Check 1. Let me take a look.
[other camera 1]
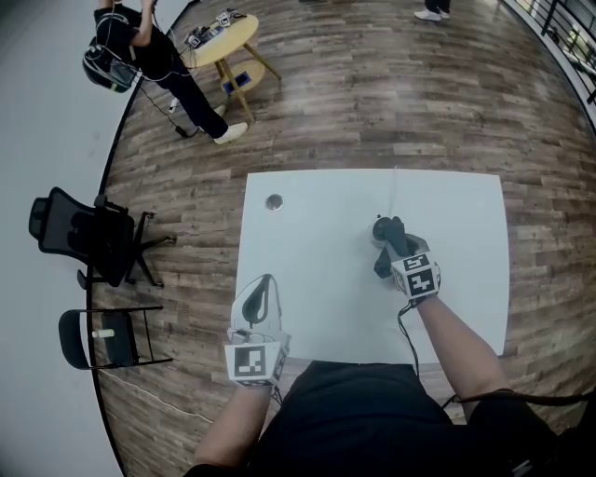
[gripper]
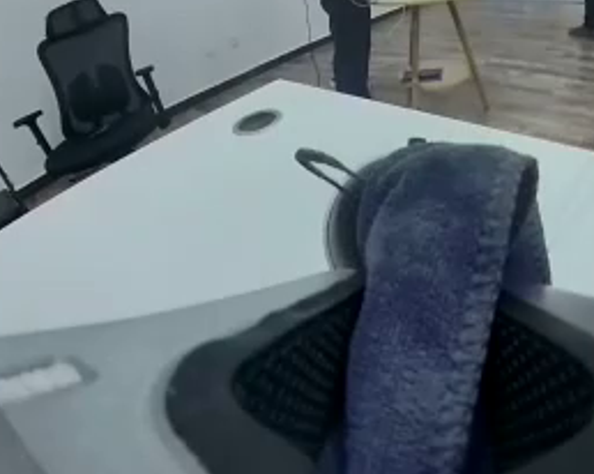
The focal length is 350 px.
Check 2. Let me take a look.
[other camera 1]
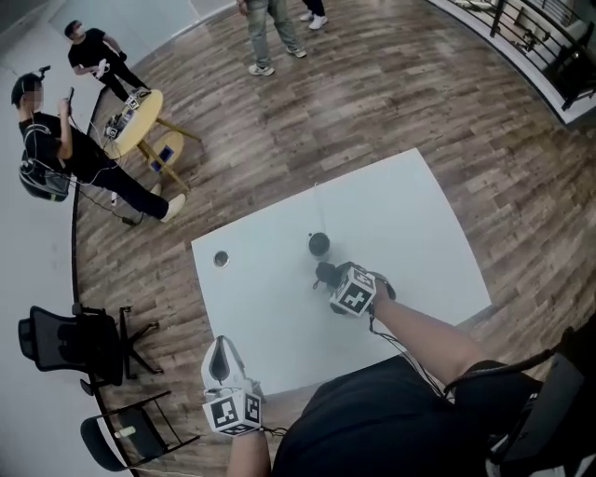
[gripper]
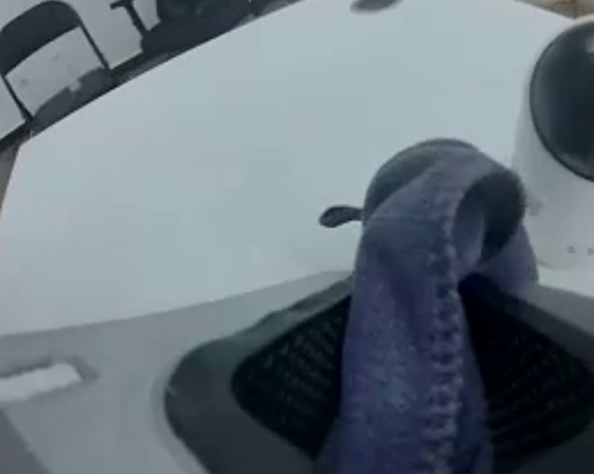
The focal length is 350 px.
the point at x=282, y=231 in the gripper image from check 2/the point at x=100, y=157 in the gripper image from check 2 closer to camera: the point at x=282, y=231 in the gripper image from check 2
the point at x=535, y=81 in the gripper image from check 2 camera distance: 9.4 cm
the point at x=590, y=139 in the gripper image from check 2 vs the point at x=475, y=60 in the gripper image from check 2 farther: the point at x=475, y=60 in the gripper image from check 2
